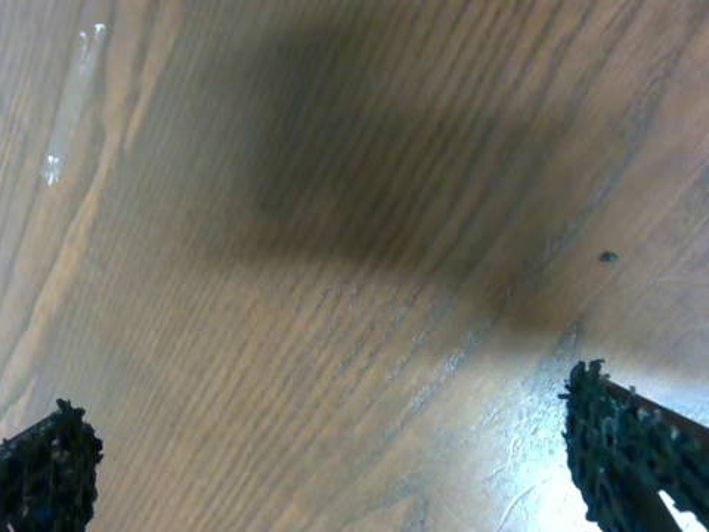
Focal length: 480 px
### Pick the nearer of point 467,328 and point 180,478.
A: point 180,478
B: point 467,328
B

### Pick the nearer of point 101,246 and point 371,178.
A: point 101,246
B: point 371,178
B

### Pick the nearer of point 581,243 and point 275,222.
A: point 275,222
B: point 581,243
B

### Estimate the distance from the camera to point 575,319.
A: 0.140 meters
B: 0.093 meters
A

